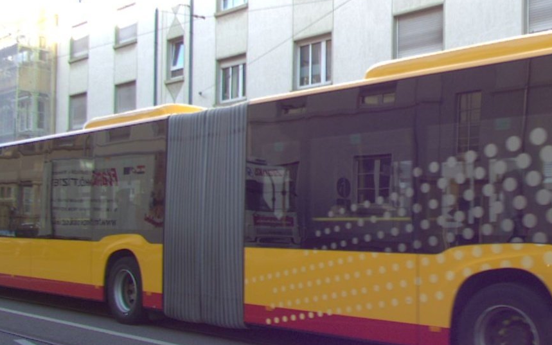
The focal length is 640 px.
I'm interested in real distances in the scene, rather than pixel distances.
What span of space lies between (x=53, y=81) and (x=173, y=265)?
2739 cm

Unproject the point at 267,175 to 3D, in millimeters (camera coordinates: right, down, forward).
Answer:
(-80, 40, 7327)

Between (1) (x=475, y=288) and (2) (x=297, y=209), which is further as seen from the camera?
(2) (x=297, y=209)

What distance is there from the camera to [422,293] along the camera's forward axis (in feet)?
18.4

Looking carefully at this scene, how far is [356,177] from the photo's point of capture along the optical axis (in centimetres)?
946

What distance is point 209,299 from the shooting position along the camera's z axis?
794cm

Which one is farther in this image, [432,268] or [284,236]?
[284,236]

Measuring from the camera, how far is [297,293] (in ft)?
22.2

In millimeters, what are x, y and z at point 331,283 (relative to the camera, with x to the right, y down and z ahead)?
(567, 1086, 6437)

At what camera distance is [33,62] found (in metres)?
34.3

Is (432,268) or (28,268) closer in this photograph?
(432,268)

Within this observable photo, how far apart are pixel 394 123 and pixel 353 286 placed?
160 centimetres

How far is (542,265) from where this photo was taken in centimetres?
478

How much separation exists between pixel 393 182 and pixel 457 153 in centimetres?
118

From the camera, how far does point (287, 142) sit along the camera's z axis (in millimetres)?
7127

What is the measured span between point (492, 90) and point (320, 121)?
72.8 inches

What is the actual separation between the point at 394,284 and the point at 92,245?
5.62 metres

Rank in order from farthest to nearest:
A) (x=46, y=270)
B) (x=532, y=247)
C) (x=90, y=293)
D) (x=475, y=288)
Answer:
(x=46, y=270)
(x=90, y=293)
(x=475, y=288)
(x=532, y=247)

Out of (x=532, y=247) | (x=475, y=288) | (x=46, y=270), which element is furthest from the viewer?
(x=46, y=270)

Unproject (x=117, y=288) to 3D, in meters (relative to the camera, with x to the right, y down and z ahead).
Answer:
(-2.16, 1.59, 9.46)

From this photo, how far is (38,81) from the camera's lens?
34.1m

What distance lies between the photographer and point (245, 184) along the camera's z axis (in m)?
7.58

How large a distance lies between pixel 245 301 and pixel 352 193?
277cm
